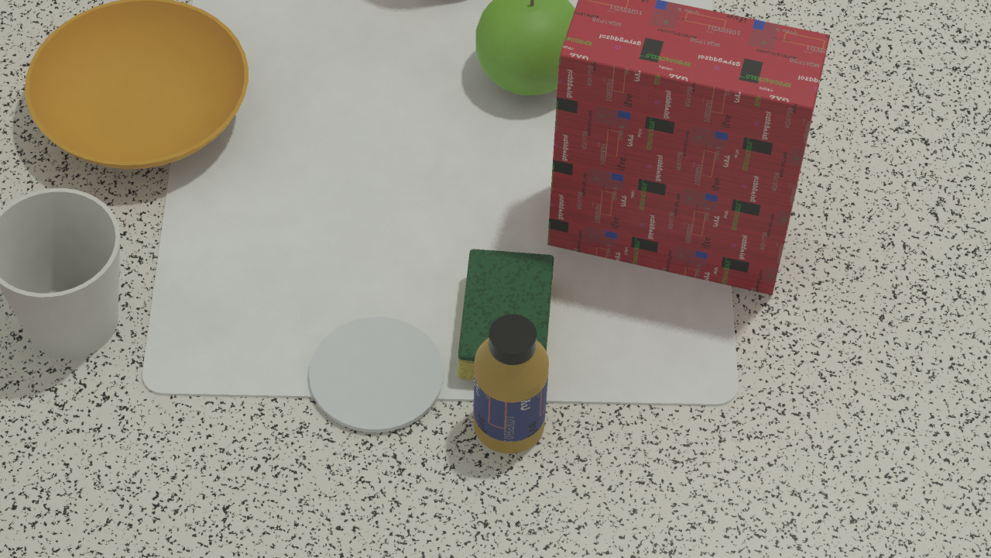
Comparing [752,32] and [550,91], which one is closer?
[752,32]

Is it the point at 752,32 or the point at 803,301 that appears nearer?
the point at 752,32

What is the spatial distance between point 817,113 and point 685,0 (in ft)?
0.478

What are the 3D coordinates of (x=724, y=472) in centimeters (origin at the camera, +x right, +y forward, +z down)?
(15.1, 134.9, 12.7)

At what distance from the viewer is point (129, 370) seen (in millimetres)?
1388

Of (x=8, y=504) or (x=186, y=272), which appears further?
(x=186, y=272)

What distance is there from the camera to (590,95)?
1.314m

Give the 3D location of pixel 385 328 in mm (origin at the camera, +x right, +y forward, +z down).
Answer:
(-75, 1404, 34)

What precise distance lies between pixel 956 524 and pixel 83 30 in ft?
2.382

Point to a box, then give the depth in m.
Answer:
(681, 138), 1.324 m

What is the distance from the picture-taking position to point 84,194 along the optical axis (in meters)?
1.360

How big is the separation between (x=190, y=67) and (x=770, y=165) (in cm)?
46.7

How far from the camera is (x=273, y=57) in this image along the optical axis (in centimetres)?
155.3

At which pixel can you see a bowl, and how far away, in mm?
[137,83], 1530 mm

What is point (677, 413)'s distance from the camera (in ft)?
4.512

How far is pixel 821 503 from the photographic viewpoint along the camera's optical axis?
1.337 metres

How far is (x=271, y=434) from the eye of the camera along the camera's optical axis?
1.360m

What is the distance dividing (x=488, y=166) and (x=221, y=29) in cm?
22.5

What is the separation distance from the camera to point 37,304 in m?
1.322
